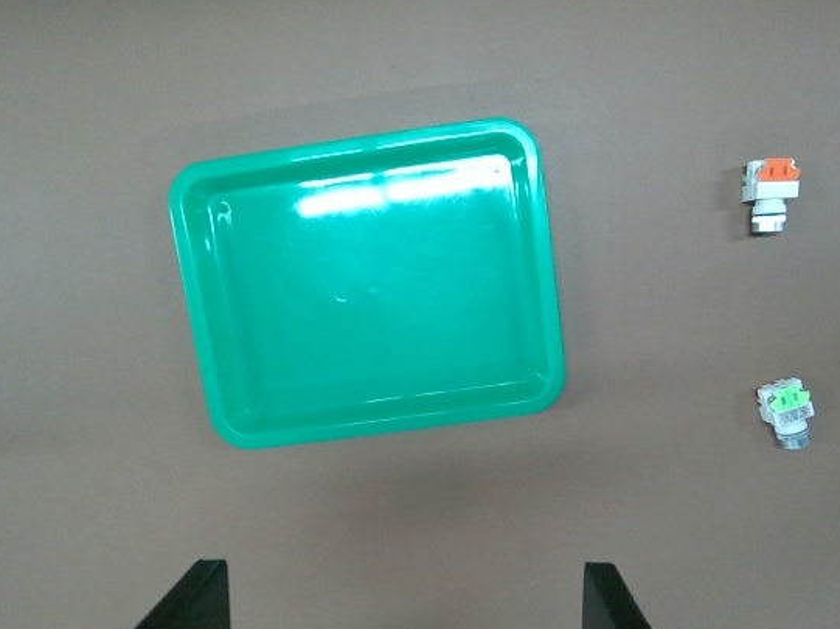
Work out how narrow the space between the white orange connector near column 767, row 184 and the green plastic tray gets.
179 millimetres.
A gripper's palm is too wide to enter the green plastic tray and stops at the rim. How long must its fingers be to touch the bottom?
28 millimetres.
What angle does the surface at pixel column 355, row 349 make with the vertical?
90 deg.
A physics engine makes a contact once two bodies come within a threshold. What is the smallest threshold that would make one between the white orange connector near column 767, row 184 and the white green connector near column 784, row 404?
135 millimetres.
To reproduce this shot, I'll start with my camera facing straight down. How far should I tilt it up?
6 deg.
